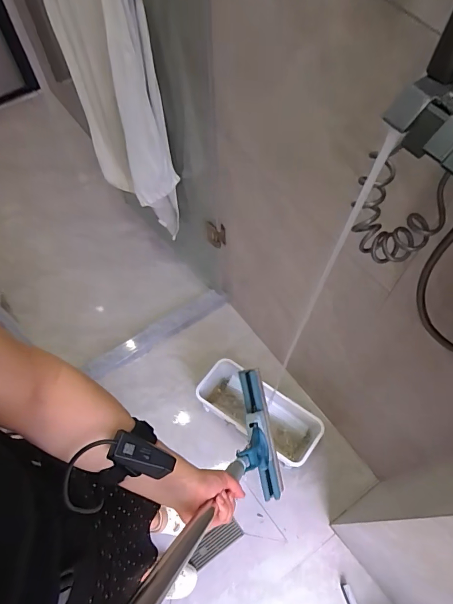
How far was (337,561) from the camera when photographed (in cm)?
112.6

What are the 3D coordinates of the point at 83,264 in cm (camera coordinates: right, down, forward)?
(-66.5, -14.0, 186.9)

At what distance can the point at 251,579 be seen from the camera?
3.630 feet

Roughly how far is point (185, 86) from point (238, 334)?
2.827 feet

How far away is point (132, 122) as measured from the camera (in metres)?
1.19

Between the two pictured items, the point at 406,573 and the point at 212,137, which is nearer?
the point at 406,573

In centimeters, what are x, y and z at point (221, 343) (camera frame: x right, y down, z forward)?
(-1.9, 20.1, 160.2)

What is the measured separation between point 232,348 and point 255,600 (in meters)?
0.94

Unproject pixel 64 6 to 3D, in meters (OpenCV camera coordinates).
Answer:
(-0.404, -0.712, 1.153)

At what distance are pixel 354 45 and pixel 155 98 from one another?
2.048 feet

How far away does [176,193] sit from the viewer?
140.3 centimetres

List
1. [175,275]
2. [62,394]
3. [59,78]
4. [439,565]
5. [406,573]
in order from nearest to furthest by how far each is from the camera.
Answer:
1. [62,394]
2. [439,565]
3. [406,573]
4. [175,275]
5. [59,78]

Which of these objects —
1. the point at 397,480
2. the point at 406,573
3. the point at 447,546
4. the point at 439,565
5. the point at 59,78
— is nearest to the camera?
the point at 447,546

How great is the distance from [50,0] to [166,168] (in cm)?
46.9

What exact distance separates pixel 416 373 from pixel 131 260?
1395 mm

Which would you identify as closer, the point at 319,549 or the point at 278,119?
the point at 278,119

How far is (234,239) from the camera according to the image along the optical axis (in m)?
1.38

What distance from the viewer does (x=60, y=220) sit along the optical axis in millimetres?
1934

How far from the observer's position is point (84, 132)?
229.5 centimetres

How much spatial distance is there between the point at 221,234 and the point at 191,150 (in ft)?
0.89

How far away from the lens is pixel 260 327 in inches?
61.40

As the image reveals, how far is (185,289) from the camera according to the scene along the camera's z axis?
1.77 m

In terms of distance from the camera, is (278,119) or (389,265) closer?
(389,265)
